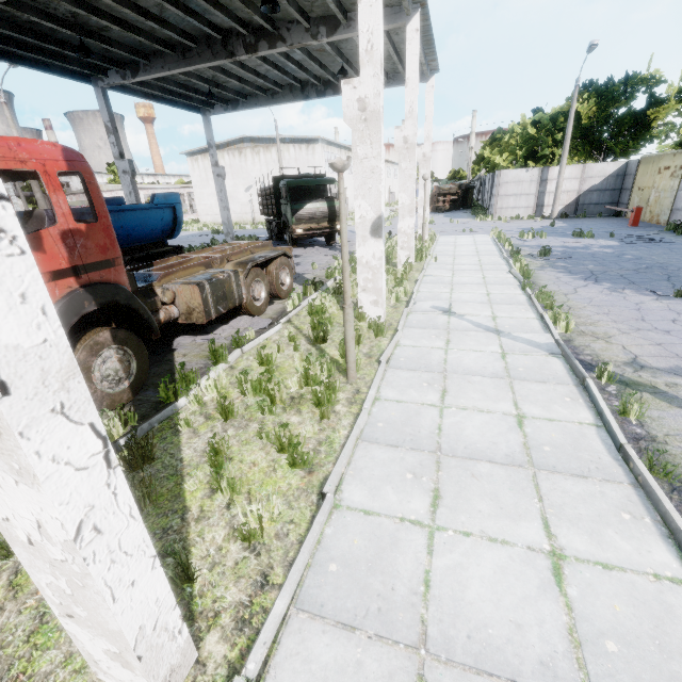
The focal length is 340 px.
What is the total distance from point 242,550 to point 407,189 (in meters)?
12.3

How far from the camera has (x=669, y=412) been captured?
14.8ft

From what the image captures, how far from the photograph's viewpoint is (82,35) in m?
10.9

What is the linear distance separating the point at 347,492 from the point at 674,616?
263 centimetres

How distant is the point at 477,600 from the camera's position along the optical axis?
2619 mm

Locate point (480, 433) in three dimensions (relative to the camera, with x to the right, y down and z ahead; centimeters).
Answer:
(178, 118, 437)

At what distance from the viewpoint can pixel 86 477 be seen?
156cm

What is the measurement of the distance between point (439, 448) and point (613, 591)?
1885mm

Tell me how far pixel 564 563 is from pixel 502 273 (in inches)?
419

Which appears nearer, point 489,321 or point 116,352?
point 116,352

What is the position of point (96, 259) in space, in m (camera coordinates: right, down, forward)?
(-3.43, -1.14, 4.79)

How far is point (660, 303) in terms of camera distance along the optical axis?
27.1 ft

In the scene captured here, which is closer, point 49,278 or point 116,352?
point 49,278

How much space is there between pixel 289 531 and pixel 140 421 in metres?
3.13

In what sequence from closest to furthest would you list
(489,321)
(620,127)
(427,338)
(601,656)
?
(601,656), (427,338), (489,321), (620,127)

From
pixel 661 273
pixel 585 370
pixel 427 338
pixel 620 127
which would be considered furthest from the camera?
pixel 620 127

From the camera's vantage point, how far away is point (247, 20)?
1155 centimetres

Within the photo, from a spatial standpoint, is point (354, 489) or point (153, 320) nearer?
point (354, 489)

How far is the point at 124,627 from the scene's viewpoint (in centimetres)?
181

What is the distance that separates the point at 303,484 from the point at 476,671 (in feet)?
6.89

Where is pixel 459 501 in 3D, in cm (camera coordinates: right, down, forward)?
(120, 162, 345)

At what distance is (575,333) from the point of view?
22.9 feet

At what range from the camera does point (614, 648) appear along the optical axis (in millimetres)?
2305
